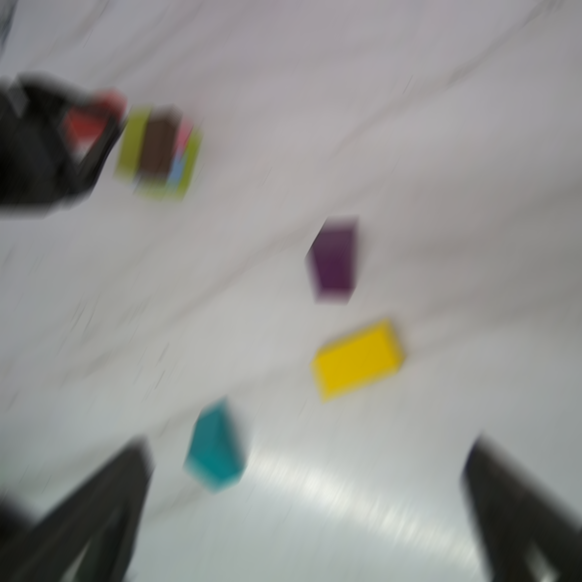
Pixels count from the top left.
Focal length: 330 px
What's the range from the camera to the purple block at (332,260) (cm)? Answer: Its depth is about 24.6 centimeters.
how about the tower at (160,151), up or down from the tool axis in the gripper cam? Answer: It has to go up to point at the tower at (160,151).
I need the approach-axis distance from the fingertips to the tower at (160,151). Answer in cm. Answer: Estimated 26.8 centimeters.
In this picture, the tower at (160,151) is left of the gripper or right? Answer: Hmm, left.
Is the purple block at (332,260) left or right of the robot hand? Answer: The answer is right.
